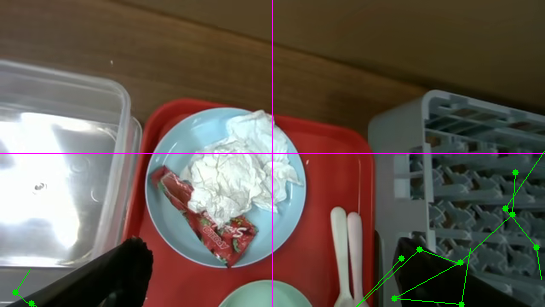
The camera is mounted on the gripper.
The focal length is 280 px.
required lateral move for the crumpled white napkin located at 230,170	left
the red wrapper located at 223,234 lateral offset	5.6 cm left
